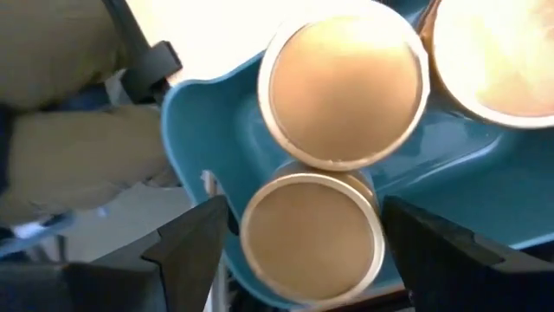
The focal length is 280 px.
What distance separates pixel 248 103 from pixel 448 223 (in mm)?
167

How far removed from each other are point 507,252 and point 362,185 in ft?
0.159

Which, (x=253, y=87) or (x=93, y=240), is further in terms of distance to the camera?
(x=93, y=240)

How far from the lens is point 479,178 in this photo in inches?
7.09

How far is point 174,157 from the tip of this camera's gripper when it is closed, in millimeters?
89

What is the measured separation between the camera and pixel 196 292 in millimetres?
75

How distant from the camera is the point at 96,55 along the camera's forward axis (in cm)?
61.3

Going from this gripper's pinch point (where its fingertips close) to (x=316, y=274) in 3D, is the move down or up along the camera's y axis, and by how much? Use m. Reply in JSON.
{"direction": "down", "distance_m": 0.026}

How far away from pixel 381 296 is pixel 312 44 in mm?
214

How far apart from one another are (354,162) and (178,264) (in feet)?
0.215

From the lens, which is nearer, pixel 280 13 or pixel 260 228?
pixel 260 228

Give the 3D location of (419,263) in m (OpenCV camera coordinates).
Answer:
(0.041, 0.031, 0.082)

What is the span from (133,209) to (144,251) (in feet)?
3.897

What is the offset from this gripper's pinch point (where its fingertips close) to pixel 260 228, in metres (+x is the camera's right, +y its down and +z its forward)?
(-0.018, 0.009, 0.000)

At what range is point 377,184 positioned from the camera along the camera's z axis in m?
0.210

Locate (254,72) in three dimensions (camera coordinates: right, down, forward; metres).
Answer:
(-0.016, -0.055, 0.180)

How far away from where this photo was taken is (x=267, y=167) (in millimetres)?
229

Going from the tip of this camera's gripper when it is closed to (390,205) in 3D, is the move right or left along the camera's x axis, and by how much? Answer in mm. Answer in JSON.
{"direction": "right", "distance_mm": 28}

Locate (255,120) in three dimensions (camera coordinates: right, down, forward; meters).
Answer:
(-0.019, -0.029, 0.221)

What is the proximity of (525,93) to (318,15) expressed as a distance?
68 mm

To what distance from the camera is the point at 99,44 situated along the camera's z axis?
60.3cm

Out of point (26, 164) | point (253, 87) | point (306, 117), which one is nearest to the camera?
point (306, 117)

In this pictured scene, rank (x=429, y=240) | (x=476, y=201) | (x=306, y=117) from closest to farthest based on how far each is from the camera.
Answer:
(x=429, y=240) < (x=306, y=117) < (x=476, y=201)

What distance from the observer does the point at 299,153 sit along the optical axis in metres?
0.102

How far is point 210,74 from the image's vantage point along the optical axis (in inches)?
8.99

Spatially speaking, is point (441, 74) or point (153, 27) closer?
point (441, 74)

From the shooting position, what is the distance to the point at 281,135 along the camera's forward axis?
103mm
